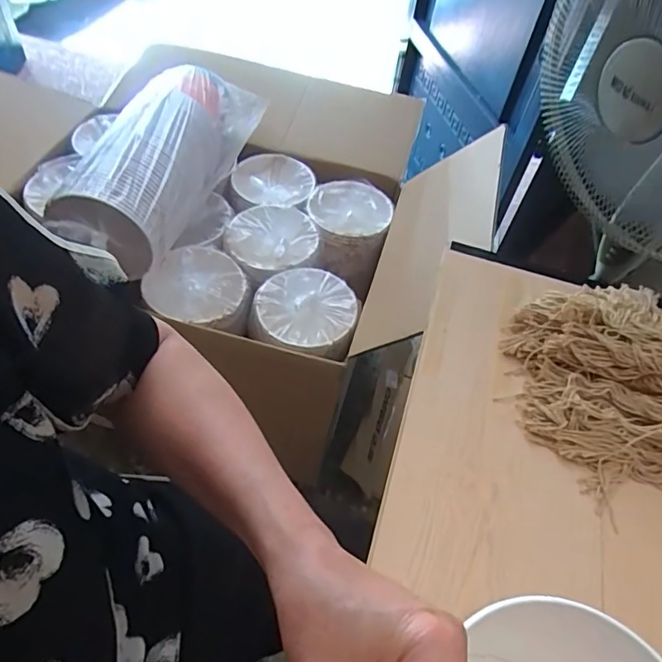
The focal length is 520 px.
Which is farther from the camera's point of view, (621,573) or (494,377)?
(494,377)

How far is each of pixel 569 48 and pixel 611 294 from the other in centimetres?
92.0

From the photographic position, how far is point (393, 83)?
186.6cm

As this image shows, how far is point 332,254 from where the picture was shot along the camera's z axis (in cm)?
99.9

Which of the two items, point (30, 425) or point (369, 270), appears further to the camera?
point (369, 270)

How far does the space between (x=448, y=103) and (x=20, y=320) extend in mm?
1474

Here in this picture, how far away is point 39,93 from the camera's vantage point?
1.17m

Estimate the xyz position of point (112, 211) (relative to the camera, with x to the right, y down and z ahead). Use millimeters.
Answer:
(-302, -165, 722)

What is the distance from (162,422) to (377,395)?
0.89 metres

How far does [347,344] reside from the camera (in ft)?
2.68

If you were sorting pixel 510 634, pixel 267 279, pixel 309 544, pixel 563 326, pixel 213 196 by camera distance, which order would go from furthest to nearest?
pixel 213 196, pixel 267 279, pixel 563 326, pixel 510 634, pixel 309 544

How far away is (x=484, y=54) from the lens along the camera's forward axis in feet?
6.64

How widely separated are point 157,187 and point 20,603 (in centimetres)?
62.7

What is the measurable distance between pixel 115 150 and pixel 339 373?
479 mm

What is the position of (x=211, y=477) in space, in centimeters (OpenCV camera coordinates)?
(-7.4, 9.0, 32.1)

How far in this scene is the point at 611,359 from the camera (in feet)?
1.79

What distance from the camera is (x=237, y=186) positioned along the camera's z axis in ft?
3.35

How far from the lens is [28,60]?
206.8 centimetres

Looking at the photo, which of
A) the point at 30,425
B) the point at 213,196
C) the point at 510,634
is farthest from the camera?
the point at 213,196

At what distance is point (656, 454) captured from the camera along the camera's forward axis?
51.3 cm

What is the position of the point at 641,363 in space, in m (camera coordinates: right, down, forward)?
(0.319, 0.034, 0.536)

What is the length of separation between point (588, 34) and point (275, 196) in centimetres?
79.0

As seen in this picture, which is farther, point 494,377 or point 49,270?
point 494,377
